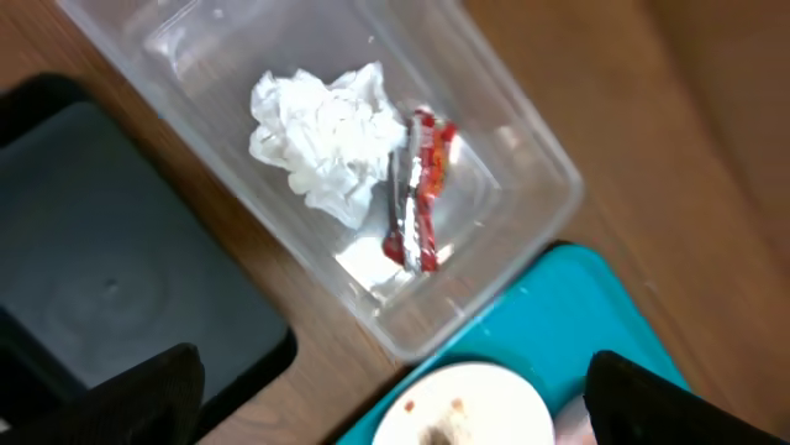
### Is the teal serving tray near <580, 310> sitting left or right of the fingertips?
Right

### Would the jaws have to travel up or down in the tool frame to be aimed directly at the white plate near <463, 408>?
Down

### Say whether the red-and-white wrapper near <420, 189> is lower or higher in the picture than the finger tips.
Higher

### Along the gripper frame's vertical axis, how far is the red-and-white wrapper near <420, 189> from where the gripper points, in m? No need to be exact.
0.05 m down

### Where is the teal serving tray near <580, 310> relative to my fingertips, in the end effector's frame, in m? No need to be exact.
0.19 m right; 0.20 m down; 0.27 m forward

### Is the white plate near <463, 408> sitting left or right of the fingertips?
Right

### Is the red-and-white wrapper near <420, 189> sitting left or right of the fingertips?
Right

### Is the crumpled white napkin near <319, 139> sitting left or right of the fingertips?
Left

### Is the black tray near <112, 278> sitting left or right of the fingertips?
Left

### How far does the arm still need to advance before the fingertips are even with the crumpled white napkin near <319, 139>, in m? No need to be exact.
Approx. 0.23 m

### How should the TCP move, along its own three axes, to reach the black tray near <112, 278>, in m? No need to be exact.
0.23 m left; 0.11 m down; 0.19 m forward

